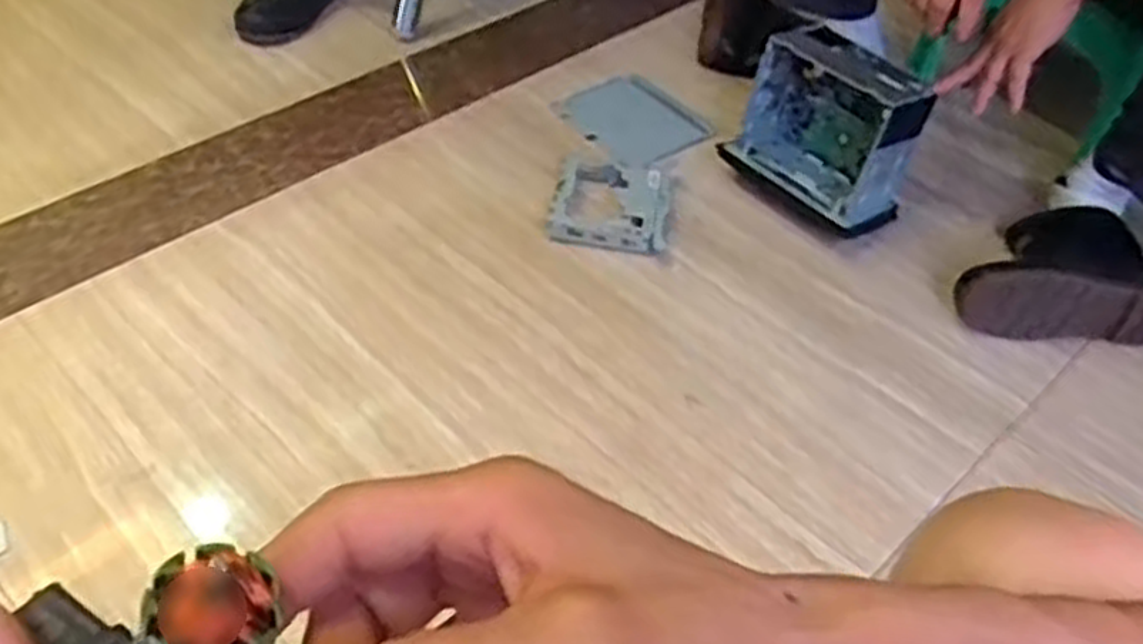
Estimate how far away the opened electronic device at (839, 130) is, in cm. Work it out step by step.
Endpoints: (754, 79), (908, 163)
Actual size ≈ 20.2 cm
Apparent size = √((908 − 754)² + (163 − 79)²) = 175 px
Focal length ≈ 1000 px
Depth = focal length × actual size ÷ apparent size = 1000 × 20.2 ÷ 175 = 115.4 cm
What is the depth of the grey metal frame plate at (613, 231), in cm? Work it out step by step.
Endpoints: (552, 198), (669, 215)
Actual size ≈ 13.8 cm
Apparent size = √((669 − 552)² + (215 − 198)²) = 118 px
Depth = focal length × actual size ÷ apparent size = 1000 × 13.8 ÷ 118 = 116.9 cm
